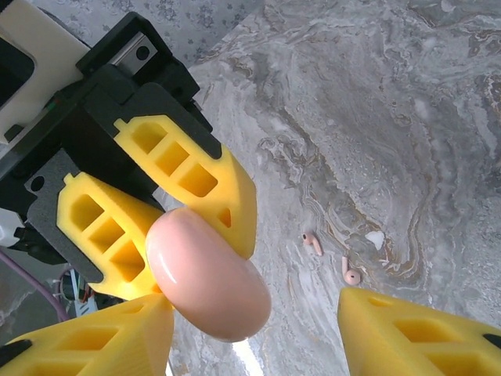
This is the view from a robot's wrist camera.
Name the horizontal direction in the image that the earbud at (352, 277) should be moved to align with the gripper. left
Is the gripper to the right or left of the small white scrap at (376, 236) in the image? left
